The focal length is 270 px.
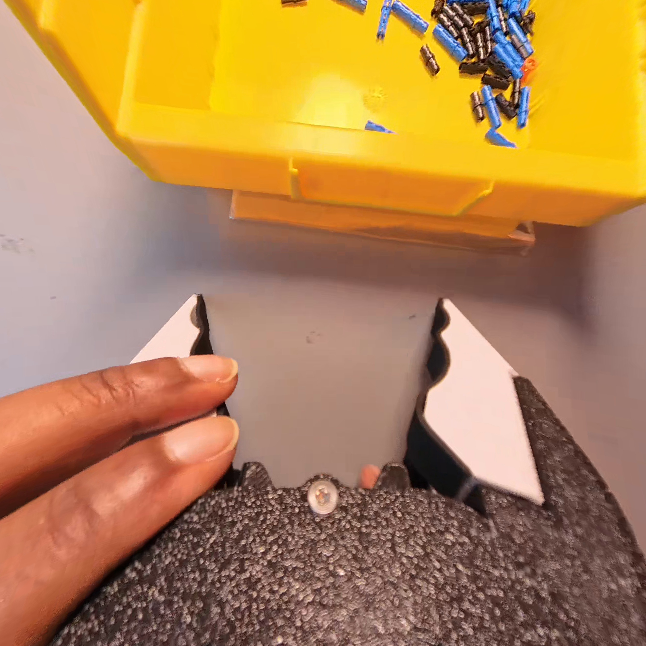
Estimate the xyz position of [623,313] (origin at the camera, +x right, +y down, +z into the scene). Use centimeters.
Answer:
(17.8, -0.6, 16.1)

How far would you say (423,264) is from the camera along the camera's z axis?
15.5cm

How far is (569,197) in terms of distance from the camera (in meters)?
0.108

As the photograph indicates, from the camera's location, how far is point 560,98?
0.456 ft

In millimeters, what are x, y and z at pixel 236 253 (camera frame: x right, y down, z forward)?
(-47, -38, 148)

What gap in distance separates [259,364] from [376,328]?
0.219ft

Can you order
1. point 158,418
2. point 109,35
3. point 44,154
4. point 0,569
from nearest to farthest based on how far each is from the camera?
1. point 0,569
2. point 158,418
3. point 109,35
4. point 44,154

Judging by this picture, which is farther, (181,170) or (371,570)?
(181,170)

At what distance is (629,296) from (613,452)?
0.092 metres

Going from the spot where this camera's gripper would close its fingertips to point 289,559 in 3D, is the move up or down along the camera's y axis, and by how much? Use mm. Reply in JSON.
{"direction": "down", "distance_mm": 53}

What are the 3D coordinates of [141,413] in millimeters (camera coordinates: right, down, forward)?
(-41, 20, 62)

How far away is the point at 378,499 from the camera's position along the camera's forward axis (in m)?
0.051

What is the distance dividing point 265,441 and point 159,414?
87 mm

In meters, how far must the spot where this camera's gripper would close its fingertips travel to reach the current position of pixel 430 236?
0.070

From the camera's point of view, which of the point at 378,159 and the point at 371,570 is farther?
the point at 378,159

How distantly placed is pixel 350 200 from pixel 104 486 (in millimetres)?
121

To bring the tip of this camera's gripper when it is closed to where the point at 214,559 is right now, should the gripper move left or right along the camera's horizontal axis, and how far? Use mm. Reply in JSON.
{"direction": "left", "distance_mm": 18}

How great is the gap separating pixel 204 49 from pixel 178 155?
8.9cm

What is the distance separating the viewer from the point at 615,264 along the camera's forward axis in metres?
0.163

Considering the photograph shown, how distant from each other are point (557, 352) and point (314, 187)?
6.42 inches

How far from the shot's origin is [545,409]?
74mm

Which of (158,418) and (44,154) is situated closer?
(158,418)

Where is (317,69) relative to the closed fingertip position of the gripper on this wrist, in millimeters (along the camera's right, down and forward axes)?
(-3, -130, 2)

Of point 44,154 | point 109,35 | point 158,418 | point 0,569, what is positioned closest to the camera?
point 0,569

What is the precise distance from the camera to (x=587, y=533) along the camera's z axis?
0.165ft

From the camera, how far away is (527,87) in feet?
0.508

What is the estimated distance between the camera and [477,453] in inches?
2.49
